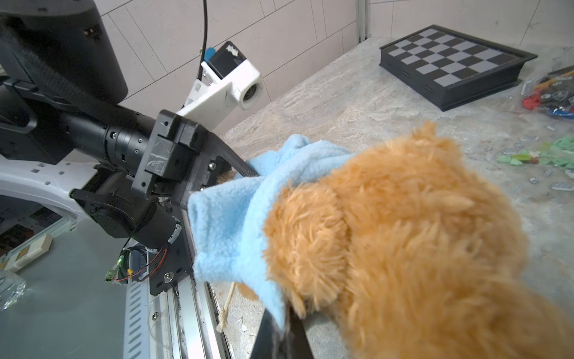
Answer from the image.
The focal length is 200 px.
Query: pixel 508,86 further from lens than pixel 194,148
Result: Yes.
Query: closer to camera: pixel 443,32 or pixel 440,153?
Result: Pixel 440,153.
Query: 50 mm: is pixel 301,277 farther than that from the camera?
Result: Yes.
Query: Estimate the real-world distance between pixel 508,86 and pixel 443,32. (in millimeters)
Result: Roughly 193 mm.
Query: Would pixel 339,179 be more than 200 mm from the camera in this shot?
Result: No.
